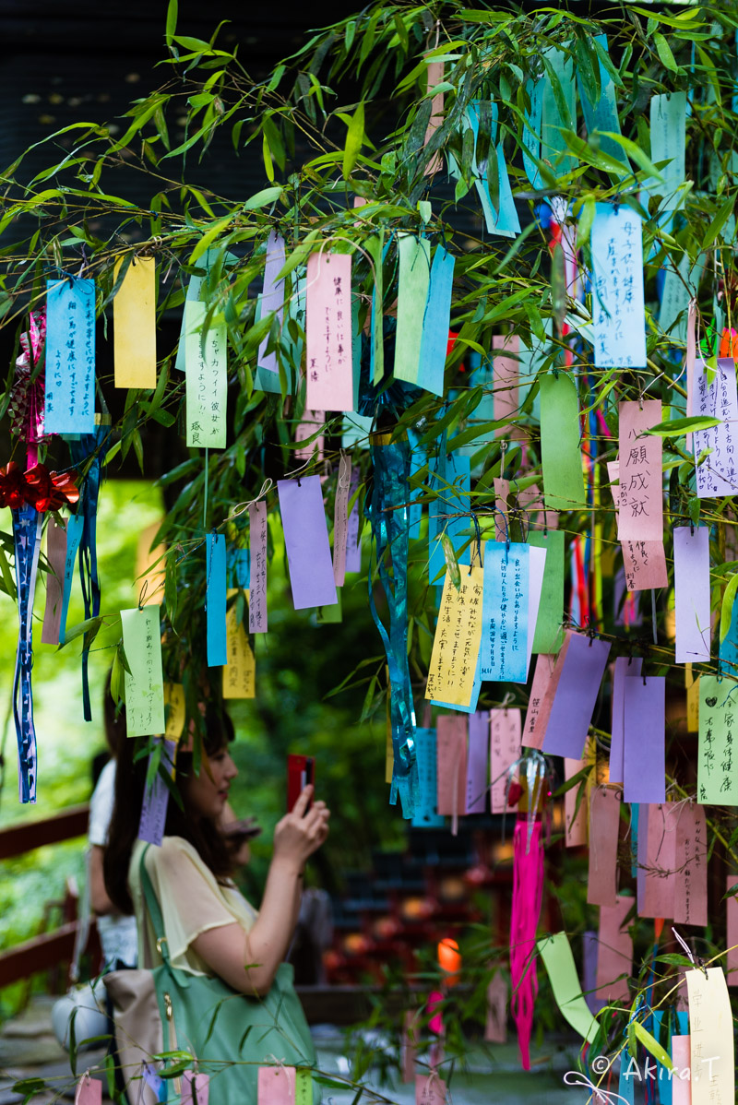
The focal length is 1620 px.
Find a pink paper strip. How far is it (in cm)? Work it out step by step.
Location: (328, 333)
Endpoints: (327, 251), (329, 410)
Size in the image = sqrt((329 - 327)**2 + (410 - 251)**2) = 159 px
Actual size ~ 17.1 cm
Depth = focal length * actual size / size in the image = 1620 * 17.1 / 159 = 174.2 cm
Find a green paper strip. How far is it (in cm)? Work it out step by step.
Location: (411, 305)
Endpoints: (406, 381), (415, 238)
Size in the image = sqrt((415 - 406)**2 + (381 - 238)**2) = 143 px
Actual size ~ 15.4 cm
Depth = focal length * actual size / size in the image = 1620 * 15.4 / 143 = 174.5 cm
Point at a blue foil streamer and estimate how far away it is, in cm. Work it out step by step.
Location: (397, 603)
Endpoints: (386, 445), (407, 815)
Size in the image = sqrt((407 - 386)**2 + (815 - 445)**2) = 371 px
Actual size ~ 44.1 cm
Depth = focal length * actual size / size in the image = 1620 * 44.1 / 371 = 192.6 cm
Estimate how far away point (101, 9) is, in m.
2.650
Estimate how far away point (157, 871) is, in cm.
247.8
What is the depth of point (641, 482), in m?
1.788
